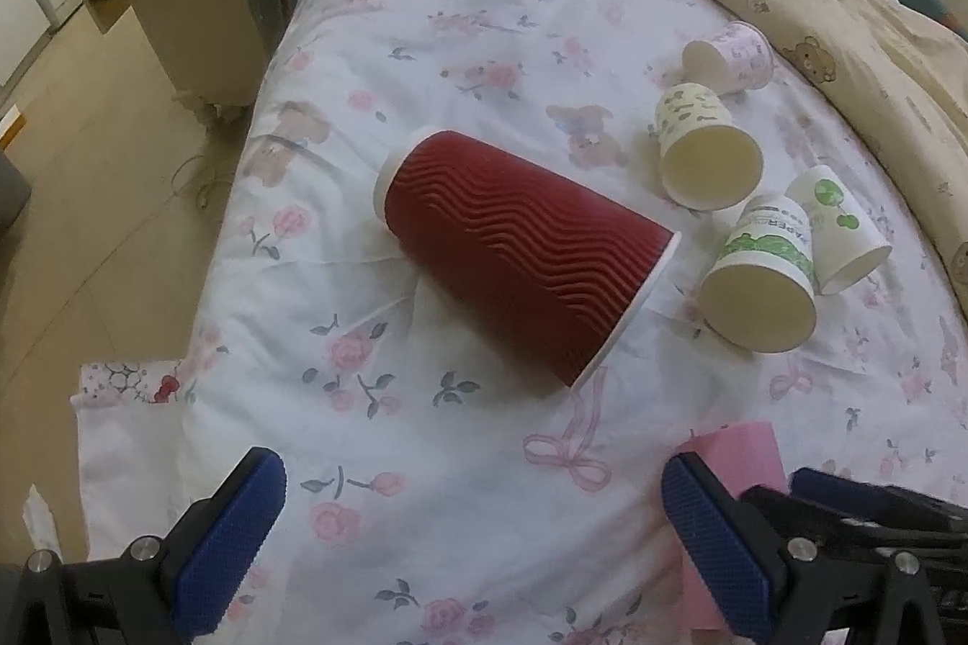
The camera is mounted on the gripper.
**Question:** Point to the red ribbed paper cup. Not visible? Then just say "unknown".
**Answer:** (520, 253)

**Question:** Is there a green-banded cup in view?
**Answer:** yes

